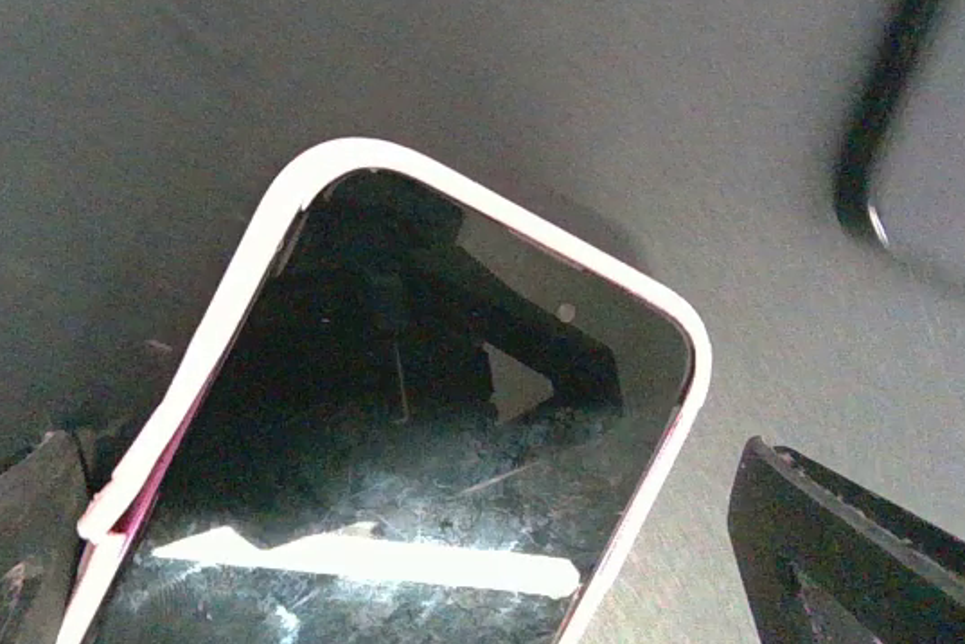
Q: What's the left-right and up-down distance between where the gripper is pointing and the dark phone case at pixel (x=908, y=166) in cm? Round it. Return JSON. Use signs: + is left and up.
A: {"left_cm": -9, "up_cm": 3}
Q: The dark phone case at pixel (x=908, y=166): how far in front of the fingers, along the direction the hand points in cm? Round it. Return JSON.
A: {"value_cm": 5}
